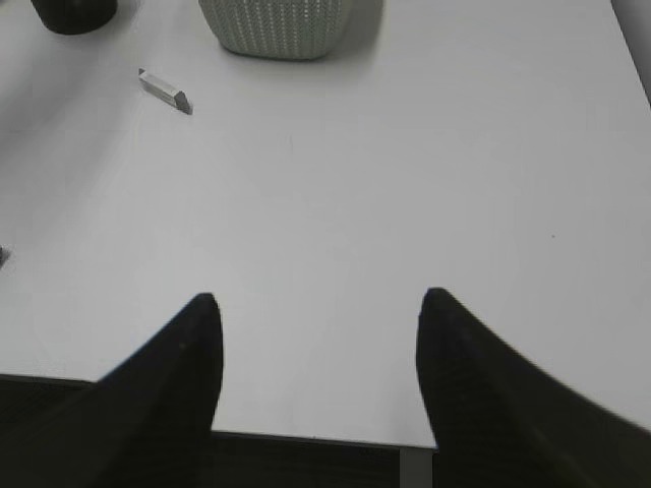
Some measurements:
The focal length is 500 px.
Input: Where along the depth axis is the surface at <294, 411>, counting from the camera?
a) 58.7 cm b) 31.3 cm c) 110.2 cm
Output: b
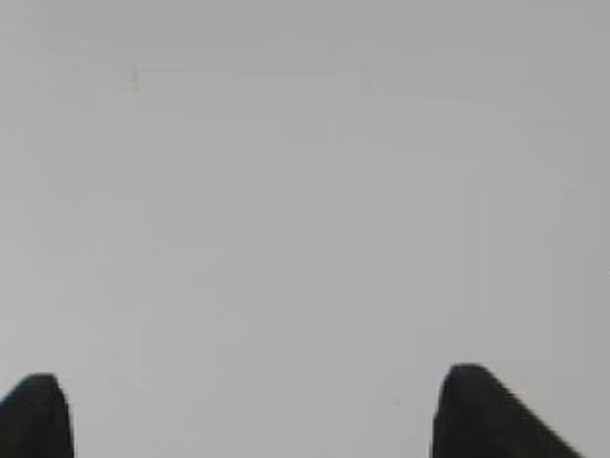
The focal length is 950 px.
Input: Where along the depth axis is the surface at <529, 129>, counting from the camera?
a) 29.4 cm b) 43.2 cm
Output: b
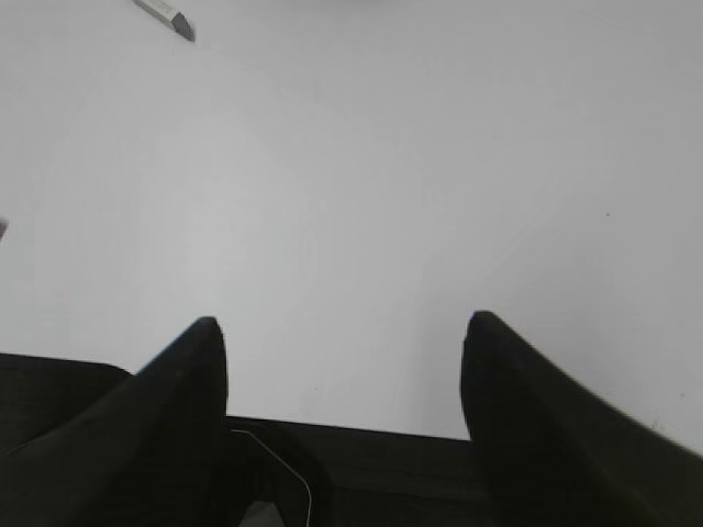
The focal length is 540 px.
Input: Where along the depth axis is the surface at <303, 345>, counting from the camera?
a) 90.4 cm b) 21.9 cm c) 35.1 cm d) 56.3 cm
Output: c
